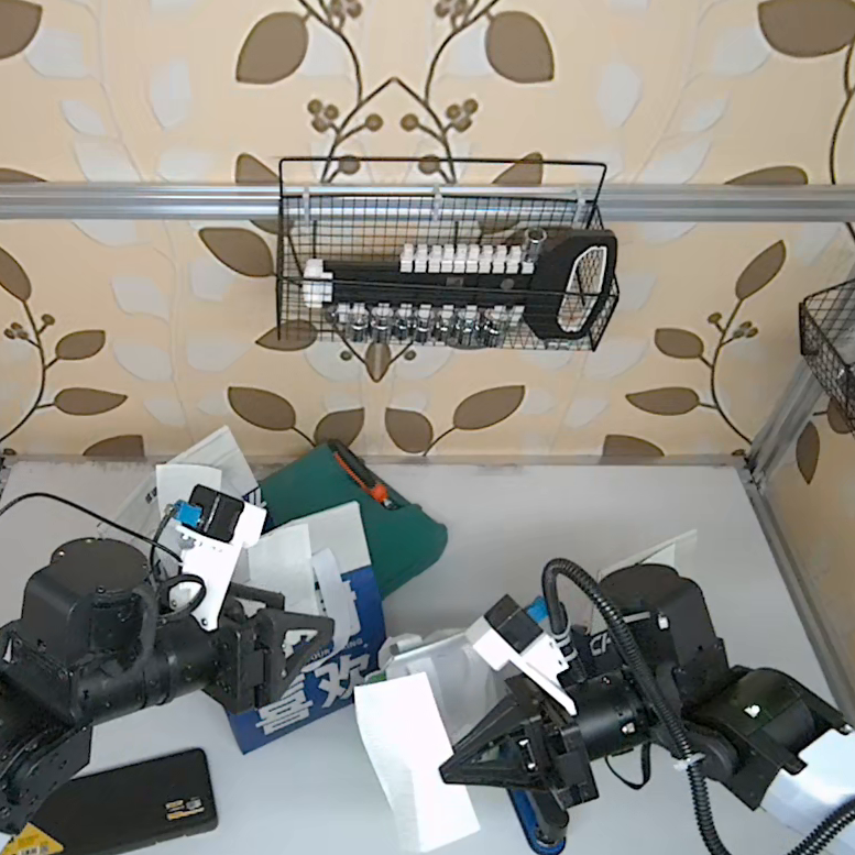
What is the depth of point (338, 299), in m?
0.872
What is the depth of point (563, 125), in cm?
88.5
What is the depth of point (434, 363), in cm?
113.4
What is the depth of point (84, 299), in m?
1.048
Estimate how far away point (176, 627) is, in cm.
54.1
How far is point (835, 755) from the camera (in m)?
0.506
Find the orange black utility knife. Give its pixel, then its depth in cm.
(341, 452), 110.2 cm
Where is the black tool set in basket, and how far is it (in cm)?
(561, 282), 85.6 cm
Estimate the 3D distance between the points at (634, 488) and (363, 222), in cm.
56.8
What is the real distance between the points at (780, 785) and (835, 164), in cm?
76.8
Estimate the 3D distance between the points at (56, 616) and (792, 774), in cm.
45.2
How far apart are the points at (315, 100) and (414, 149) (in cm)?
12.1
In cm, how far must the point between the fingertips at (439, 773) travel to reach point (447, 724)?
4.0
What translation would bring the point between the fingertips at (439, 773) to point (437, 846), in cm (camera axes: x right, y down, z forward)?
0.0, 6.1, 1.1
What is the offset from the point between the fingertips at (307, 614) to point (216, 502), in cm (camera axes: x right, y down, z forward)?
-5.8, -8.3, -10.0
